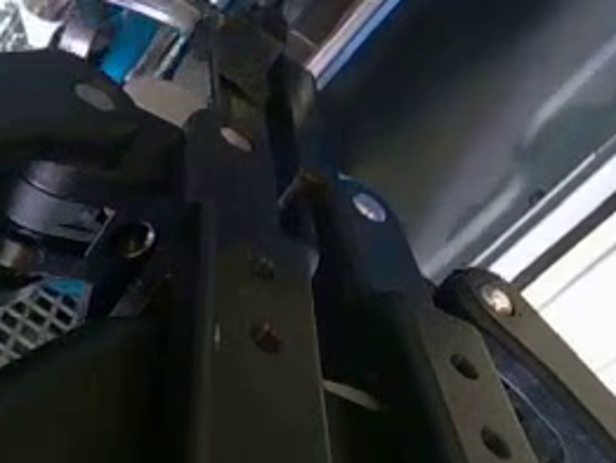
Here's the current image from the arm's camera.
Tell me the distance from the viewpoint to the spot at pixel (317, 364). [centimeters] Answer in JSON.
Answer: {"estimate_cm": 8.6}
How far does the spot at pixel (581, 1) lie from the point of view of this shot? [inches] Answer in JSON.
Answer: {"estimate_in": 8.5}
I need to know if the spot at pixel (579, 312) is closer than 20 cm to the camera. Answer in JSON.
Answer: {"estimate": false}
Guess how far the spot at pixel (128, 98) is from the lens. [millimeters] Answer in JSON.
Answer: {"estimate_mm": 109}
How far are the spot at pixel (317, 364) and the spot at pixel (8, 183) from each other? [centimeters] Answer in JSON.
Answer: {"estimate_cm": 4.0}
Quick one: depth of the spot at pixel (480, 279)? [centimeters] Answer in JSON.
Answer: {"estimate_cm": 11.8}
